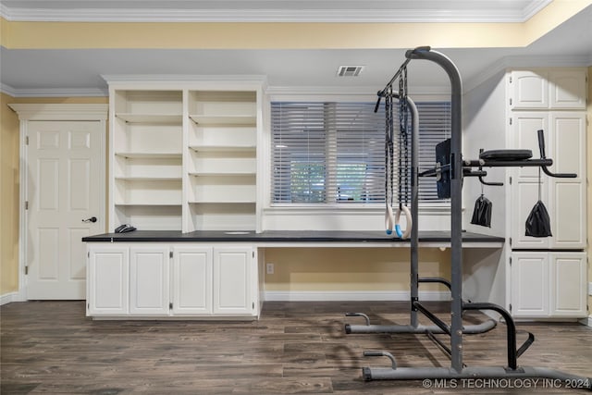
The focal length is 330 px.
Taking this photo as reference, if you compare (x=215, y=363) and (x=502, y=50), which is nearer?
(x=215, y=363)

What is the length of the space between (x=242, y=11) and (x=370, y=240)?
7.48 ft

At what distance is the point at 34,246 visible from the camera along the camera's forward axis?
3.84 metres

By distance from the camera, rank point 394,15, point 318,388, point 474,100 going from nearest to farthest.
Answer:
point 318,388 < point 394,15 < point 474,100

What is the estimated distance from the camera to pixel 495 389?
2.06 m

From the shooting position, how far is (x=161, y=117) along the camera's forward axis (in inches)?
139

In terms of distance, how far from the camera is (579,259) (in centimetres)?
299

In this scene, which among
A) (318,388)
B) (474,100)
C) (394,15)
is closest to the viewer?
(318,388)

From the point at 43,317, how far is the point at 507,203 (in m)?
4.59

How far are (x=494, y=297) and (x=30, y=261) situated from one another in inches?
199

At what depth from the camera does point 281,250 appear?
12.4ft

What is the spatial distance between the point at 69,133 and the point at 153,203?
131cm

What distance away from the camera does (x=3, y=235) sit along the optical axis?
369cm

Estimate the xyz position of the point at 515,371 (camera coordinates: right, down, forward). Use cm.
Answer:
(139, 110, 209)

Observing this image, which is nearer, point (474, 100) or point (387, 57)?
point (387, 57)

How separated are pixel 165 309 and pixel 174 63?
7.54 feet

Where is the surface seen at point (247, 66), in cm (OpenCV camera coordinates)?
(-47, -126, 317)

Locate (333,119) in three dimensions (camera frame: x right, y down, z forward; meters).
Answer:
(0.44, -0.91, 3.86)

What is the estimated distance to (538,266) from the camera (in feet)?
9.89

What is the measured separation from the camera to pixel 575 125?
3.00 m

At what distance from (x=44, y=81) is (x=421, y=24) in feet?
12.7

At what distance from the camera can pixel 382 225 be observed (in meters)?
3.78

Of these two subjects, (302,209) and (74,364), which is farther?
(302,209)
